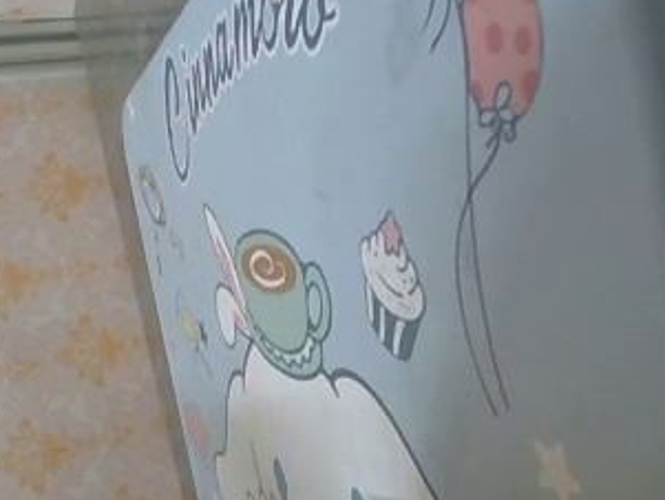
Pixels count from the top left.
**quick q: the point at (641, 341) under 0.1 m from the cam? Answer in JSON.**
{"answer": true}

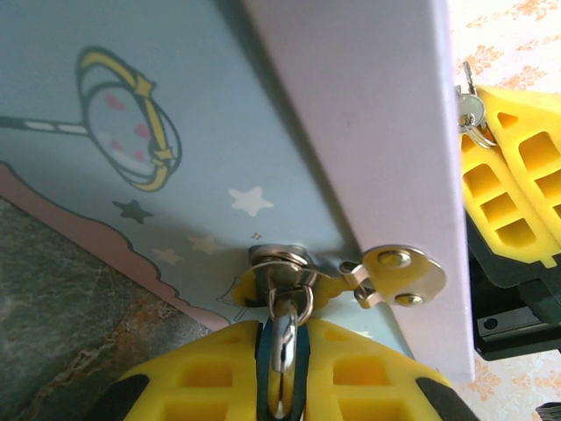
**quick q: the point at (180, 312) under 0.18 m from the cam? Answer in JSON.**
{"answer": true}

